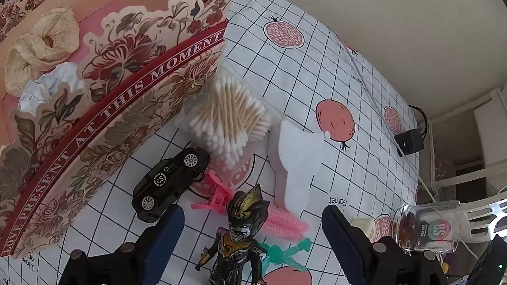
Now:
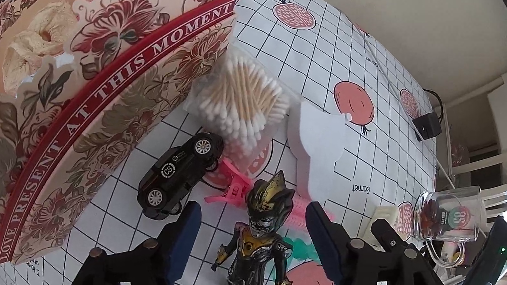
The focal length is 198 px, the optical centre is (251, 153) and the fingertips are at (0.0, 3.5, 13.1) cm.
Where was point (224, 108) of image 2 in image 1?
[211, 126]
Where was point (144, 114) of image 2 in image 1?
[140, 128]
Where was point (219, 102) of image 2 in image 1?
[207, 120]
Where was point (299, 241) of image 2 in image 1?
[275, 247]
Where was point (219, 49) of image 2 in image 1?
[209, 71]
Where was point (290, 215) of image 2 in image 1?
[266, 223]
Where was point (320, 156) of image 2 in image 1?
[298, 170]
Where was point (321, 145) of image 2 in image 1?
[300, 161]
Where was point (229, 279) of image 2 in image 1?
[211, 278]
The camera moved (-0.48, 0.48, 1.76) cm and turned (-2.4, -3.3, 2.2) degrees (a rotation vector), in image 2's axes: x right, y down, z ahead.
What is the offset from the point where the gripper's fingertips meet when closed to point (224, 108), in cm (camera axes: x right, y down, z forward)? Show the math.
Same point in image 1: (211, 126)
Lens distortion: small
Without the rotation = (211, 126) rotated by (2.4, 3.3, -2.2) degrees = (221, 119)
Shift in y = 119 − 108 = 11 px
Pixels from centre = 119 − 153 = -34 px
Depth = (focal length × move down − pixels from centre × move ahead) ÷ shift = (198 × 0.48 − (-34) × 1.76) ÷ 11 = (95.04 − (-59.84)) ÷ 11 = 154.88 ÷ 11 = 14.1 cm
Right of the camera = (x − centre x) × depth ÷ focal length = (224 − 251) × 14.1 ÷ 198 = -1.9 cm
Down from the camera = (y − centre y) × depth ÷ focal length = (108 − 153) × 14.1 ÷ 198 = -3.2 cm
Offset = (right, down, depth) − fingertips = (-1.9, -3.2, 14.1) − (0.0, 3.5, 13.1) = (-1.9, -6.7, 1.0) cm
Between the fingers? no
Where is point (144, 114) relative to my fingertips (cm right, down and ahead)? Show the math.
Same point in image 1: (140, 128)
Lens distortion: too large to triangulate
Depth by eye ≈ 11.2 cm
Right of the camera ≈ -6.9 cm
Down from the camera ≈ -2.5 cm
Offset = (right, down, depth) − fingertips = (-6.9, -2.5, 11.2) − (0.0, 3.5, 13.1) = (-6.9, -6.0, -1.9) cm
Between the fingers? no
